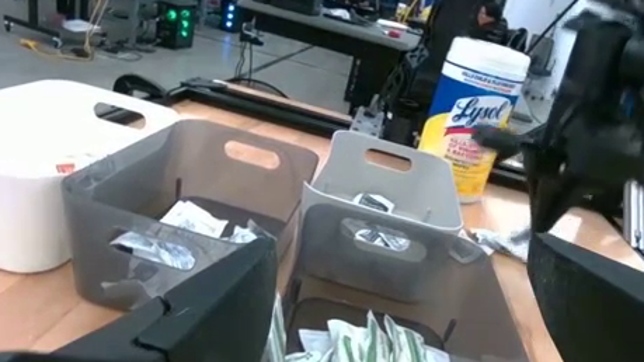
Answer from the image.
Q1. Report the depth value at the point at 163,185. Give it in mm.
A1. 460 mm

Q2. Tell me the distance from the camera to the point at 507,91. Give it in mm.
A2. 547 mm

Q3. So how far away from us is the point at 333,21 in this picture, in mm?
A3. 1333 mm

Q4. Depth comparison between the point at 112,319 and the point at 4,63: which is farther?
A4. the point at 4,63

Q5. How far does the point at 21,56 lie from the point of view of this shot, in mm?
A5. 3179 mm

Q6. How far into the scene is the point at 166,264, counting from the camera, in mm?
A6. 310 mm

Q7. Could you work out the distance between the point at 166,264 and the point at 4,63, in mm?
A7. 3377 mm

